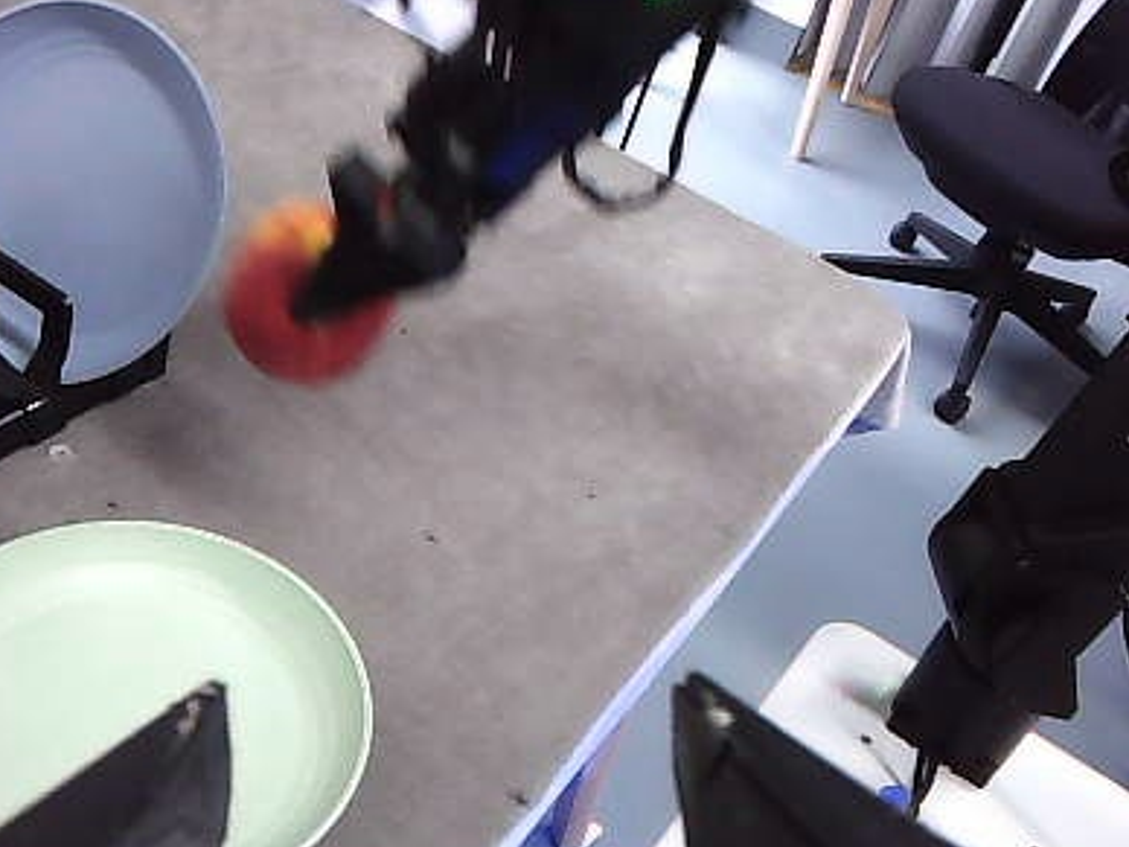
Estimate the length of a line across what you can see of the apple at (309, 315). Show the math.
Actual span ≈ 7.6 cm
Edges: (250, 227), (348, 372)
Span in pixels = √((348 − 250)² + (372 − 227)²) = 175 px
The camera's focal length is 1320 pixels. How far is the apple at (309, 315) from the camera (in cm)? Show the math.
Depth = focal length × actual span / span in pixels = 1320 × 7.6 / 175 = 57.3 cm
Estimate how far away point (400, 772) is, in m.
0.587
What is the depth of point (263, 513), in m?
0.687
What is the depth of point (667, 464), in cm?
80.3
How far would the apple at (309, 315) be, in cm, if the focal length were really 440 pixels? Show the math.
Depth = focal length × actual span / span in pixels = 440 × 7.6 / 175 = 19.1 cm
